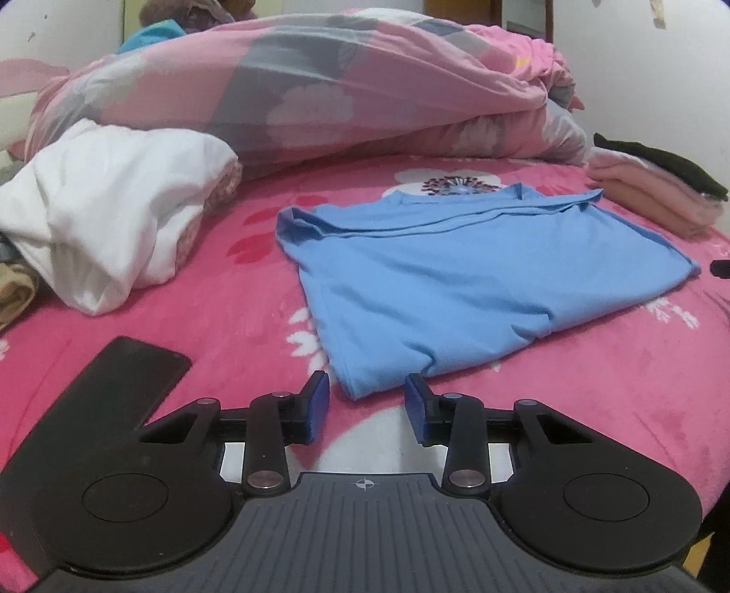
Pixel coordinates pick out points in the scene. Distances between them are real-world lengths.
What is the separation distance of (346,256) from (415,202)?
17.7cm

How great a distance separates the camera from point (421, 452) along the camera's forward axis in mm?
140

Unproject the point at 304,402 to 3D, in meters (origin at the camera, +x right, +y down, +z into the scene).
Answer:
(-0.020, 0.033, 0.103)

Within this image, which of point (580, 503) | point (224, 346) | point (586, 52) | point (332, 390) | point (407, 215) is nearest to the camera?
point (580, 503)

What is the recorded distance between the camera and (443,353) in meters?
0.17

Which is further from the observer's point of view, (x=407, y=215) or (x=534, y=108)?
(x=534, y=108)

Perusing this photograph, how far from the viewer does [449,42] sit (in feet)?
1.36

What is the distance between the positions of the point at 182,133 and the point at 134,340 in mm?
271

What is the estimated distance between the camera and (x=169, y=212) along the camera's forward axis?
0.894ft

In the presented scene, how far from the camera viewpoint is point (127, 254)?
0.22m

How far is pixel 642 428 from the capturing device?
0.13 metres

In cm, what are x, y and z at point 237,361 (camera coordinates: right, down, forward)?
(-7.2, 3.5, 18.0)

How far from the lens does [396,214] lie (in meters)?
0.36

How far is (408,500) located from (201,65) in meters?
0.49

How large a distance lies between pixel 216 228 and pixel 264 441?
1.160ft

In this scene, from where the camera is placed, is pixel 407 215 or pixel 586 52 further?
pixel 586 52

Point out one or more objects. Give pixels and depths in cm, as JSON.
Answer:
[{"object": "black phone", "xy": [123, 379], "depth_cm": 15.7}, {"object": "pink floral bedspread", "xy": [593, 388], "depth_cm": 15.9}, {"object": "light blue shirt", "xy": [466, 283], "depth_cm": 23.5}, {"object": "rumpled pink quilt", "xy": [297, 87], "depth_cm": 38.6}]

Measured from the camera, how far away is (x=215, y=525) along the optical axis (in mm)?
45
